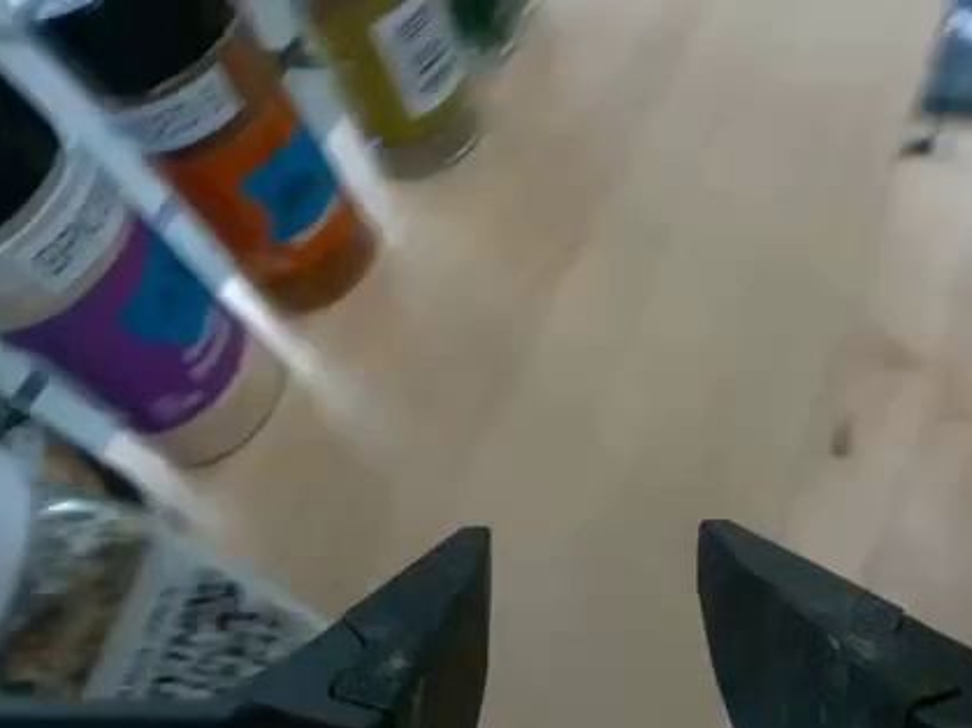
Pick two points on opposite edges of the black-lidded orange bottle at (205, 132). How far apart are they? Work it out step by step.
Actual size ≈ 3.9 cm
Endpoints: (162, 171), (277, 69)
Apparent size = √((277 - 162)² + (171 - 69)²) = 154 px
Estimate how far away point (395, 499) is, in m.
0.198
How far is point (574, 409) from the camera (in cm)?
19.7
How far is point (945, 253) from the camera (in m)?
0.358
